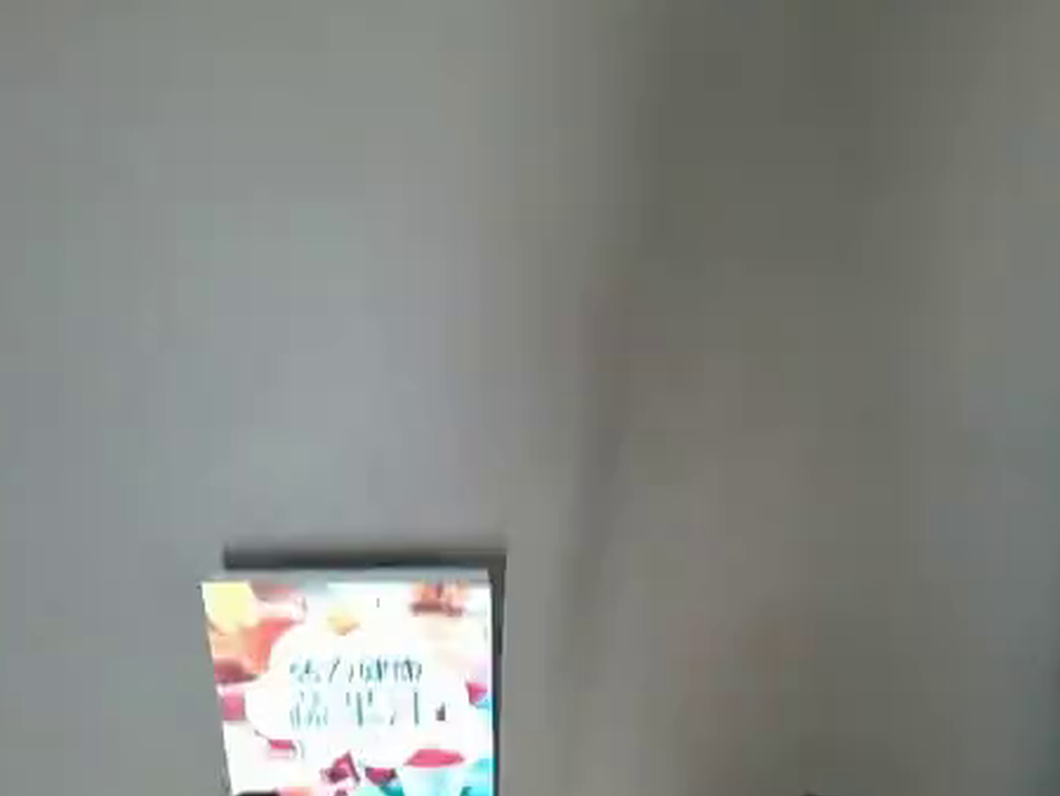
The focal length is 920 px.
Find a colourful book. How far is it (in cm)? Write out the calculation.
Location: (352, 674)
Edges: (222, 732), (495, 727)
Size in pixels = √((495 − 222)² + (732 − 727)²) = 273 px
True size ≈ 17.4 cm
Depth = focal length × true size ÷ size in pixels = 920 × 17.4 ÷ 273 = 58.6 cm
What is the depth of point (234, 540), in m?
0.57
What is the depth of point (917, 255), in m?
0.56
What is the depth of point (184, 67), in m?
0.49
